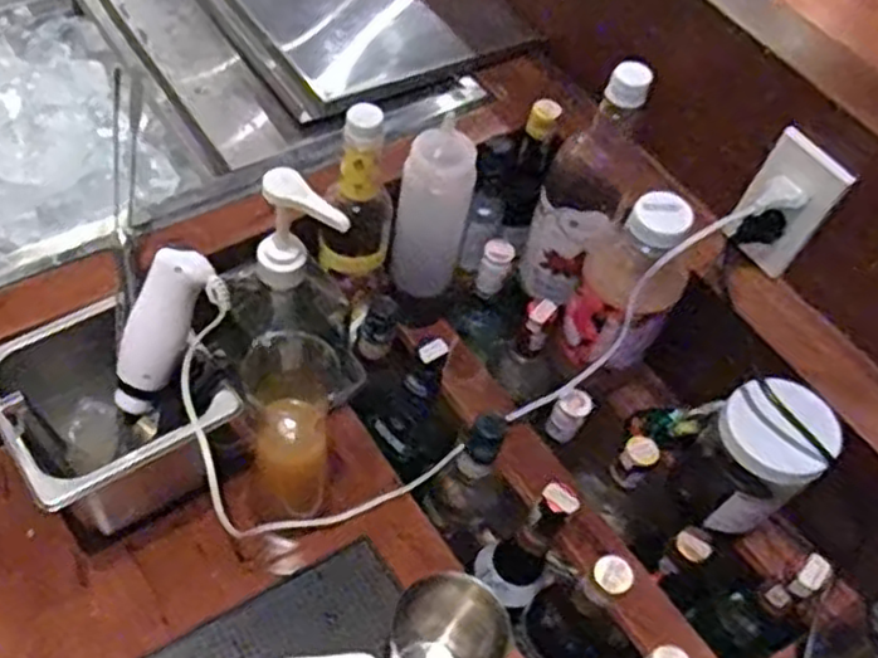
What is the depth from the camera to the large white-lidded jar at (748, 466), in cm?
71.7
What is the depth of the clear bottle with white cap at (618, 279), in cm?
75.6
